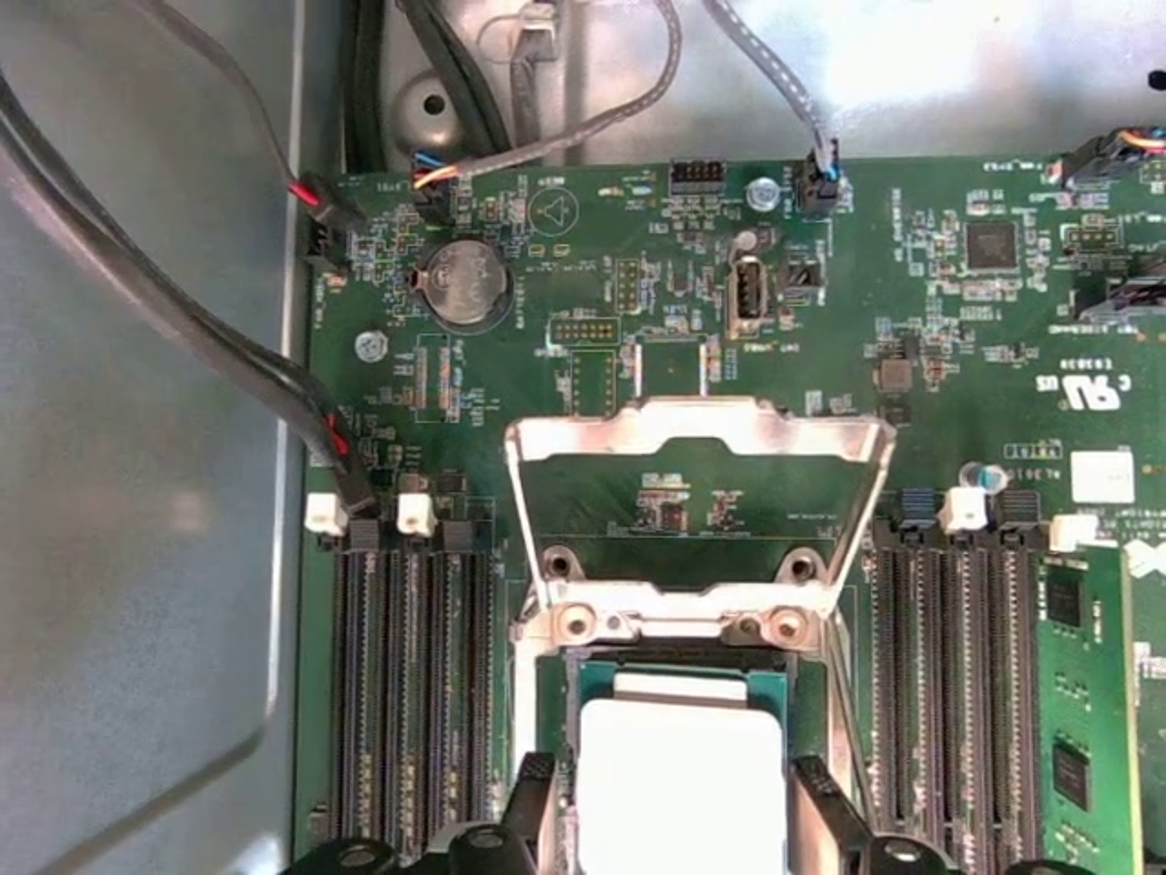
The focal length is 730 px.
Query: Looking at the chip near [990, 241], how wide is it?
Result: About 0.011 m.
